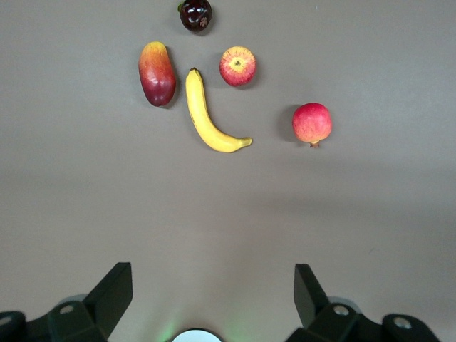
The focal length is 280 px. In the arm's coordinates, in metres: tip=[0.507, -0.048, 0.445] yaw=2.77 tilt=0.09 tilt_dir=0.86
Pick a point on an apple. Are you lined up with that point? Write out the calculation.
Apple: pixel (238, 65)
Going straight down, the gripper lands at: (231, 166)
Gap right in the picture ≈ 0.017 m
Gap up in the picture ≈ 0.199 m
Picture right, in the arm's axes = (cos(yaw), sin(yaw)) = (cos(2.77), sin(2.77)) = (-0.932, 0.363)
Picture up, in the arm's axes = (-sin(yaw), cos(yaw)) = (-0.363, -0.932)
Move = gap right × picture right + gap up × picture up = 0.017 × (-0.932, 0.363) + 0.199 × (-0.363, -0.932) = (-0.088, -0.179) m
Goal = tip + move = (0.507, -0.048) + (-0.088, -0.179) = (0.419, -0.227) m
Length of the move = √((-0.088)² + (-0.179)²) = 0.199 m
Lined up (within 0.02 m)? 0.199 ≥ 0.02, so no
